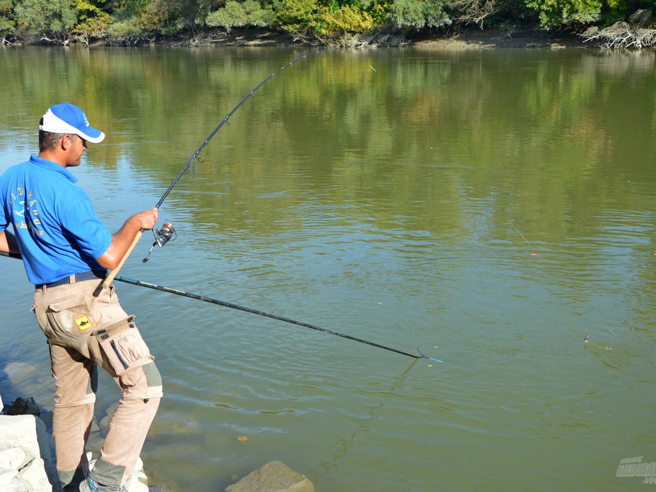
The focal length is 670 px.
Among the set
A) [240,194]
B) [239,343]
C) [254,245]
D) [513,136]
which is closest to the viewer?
[239,343]

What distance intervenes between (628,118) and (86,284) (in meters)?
13.4

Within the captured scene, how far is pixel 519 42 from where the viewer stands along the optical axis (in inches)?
1502

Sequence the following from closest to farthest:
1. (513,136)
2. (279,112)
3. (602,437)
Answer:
(602,437)
(513,136)
(279,112)

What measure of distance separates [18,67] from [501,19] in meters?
27.5

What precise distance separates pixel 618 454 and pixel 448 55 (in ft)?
106

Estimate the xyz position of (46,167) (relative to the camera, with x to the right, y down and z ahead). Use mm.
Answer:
(-1234, -342, 2920)

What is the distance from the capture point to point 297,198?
885cm

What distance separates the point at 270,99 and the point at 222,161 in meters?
7.93

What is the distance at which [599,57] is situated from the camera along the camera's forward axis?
1163 inches

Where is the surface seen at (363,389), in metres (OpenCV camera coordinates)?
(0.24, 0.97, 4.48)

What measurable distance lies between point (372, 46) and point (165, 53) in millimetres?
13837

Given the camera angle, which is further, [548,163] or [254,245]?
[548,163]

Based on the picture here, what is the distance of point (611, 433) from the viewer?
397cm

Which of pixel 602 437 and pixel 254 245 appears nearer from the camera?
pixel 602 437

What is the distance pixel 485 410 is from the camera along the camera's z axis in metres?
4.23

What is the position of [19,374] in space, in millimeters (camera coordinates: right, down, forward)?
(-2231, 932, 4830)

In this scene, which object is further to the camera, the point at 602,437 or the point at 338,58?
the point at 338,58

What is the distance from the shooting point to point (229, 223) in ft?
25.8

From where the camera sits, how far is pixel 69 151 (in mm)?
3027

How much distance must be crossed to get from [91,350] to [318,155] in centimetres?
872

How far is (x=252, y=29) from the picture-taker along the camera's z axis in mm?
54445

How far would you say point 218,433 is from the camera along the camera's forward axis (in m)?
4.10
